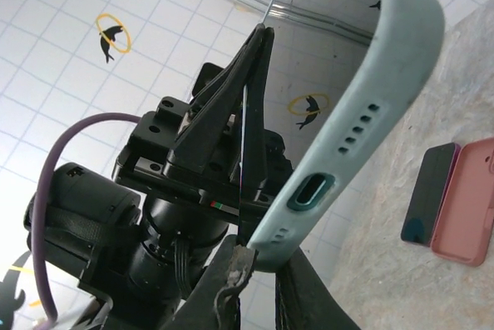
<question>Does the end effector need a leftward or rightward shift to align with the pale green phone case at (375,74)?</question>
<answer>Right.</answer>
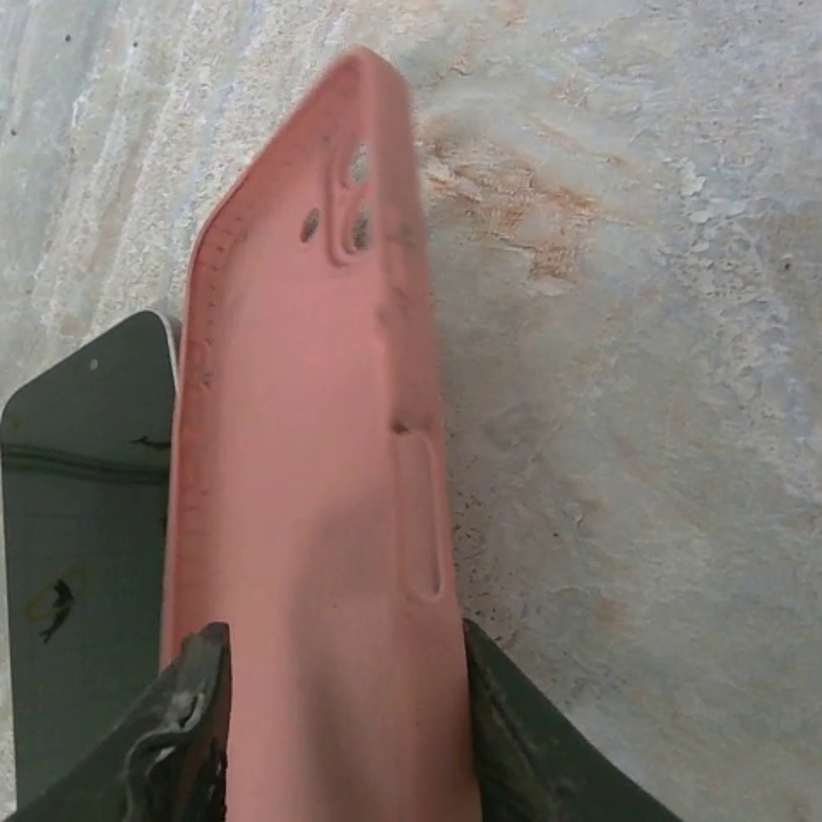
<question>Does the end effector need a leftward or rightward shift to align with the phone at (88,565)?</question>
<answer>Left.</answer>
